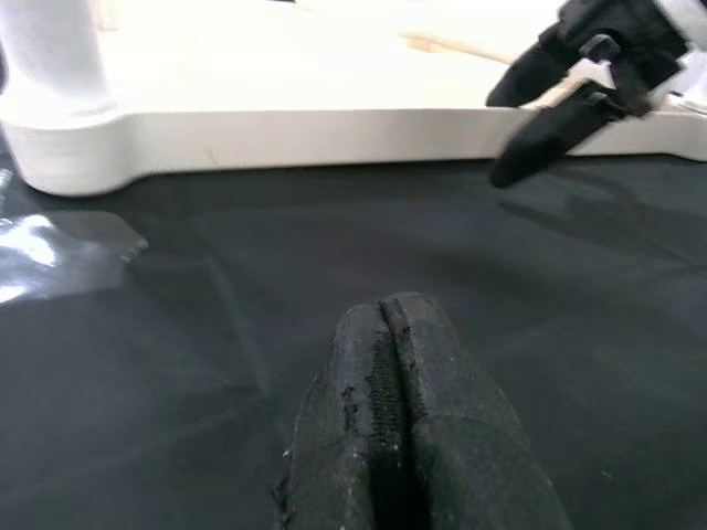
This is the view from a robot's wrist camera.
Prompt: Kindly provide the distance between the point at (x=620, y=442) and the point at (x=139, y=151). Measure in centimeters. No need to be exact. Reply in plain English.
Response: My estimate is 22 centimeters.

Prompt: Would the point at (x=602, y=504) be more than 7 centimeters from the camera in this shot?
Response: yes

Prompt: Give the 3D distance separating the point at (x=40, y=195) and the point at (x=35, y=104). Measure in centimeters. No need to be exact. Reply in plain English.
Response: They're about 4 centimeters apart.

